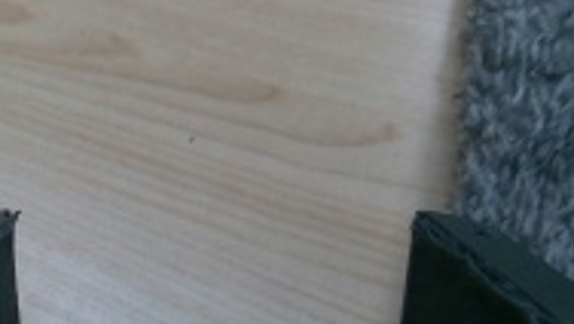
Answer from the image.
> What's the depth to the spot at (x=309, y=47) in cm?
20.3 centimeters or so.
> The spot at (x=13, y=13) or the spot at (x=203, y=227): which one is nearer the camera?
The spot at (x=203, y=227) is in front.
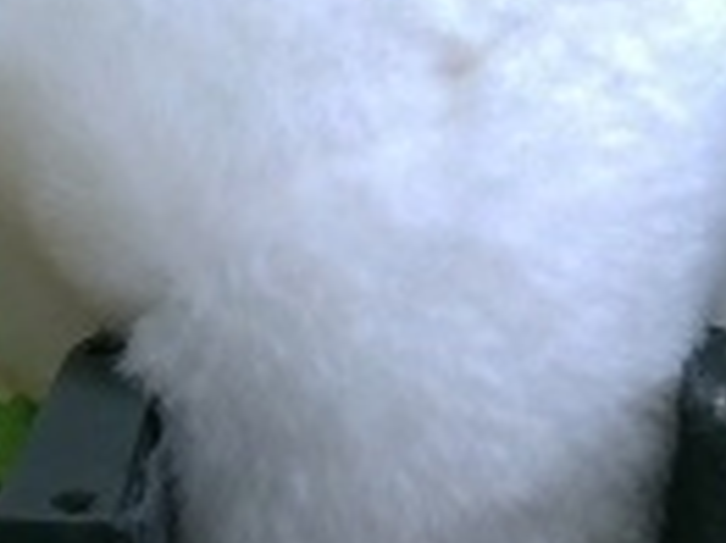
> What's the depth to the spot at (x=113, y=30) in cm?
10.4 centimeters or so.
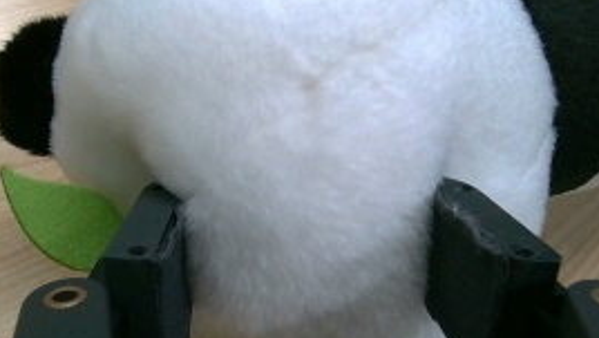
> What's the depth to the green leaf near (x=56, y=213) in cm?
11.5 centimeters or so.
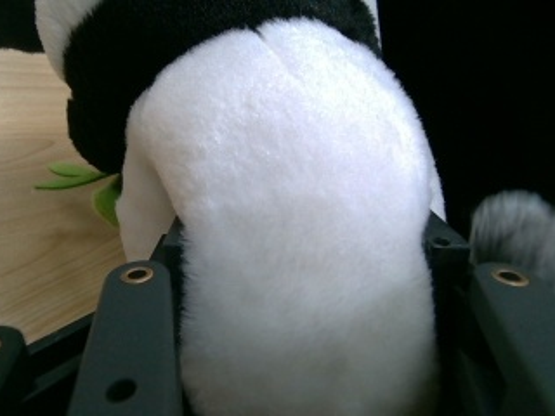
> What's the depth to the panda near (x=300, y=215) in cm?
7.5 centimeters or so.
